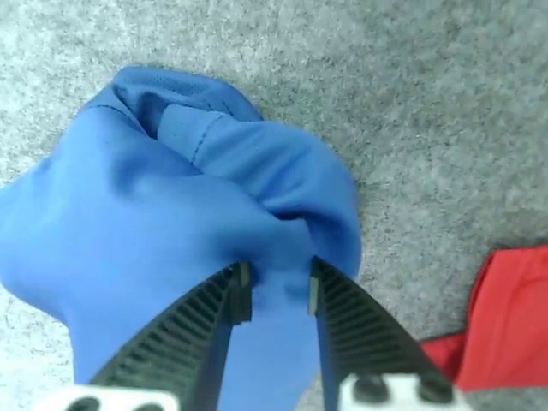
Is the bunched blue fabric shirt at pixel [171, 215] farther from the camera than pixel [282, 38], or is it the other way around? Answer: pixel [282, 38]
